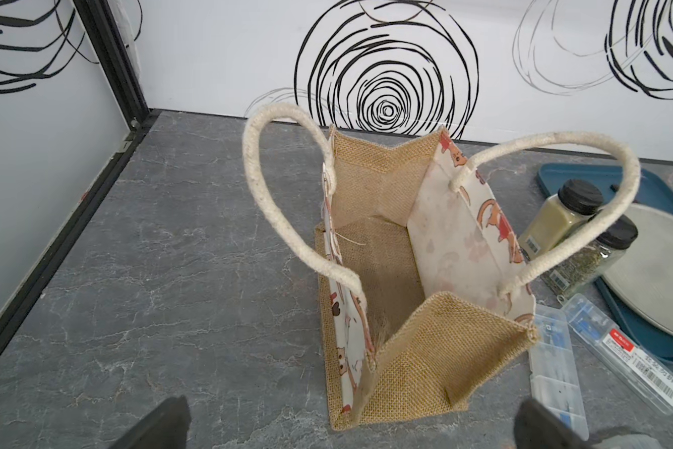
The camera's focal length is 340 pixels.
> how far is the hand from the canvas bag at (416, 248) at the finger tips
Report lengths in millimetres.
319
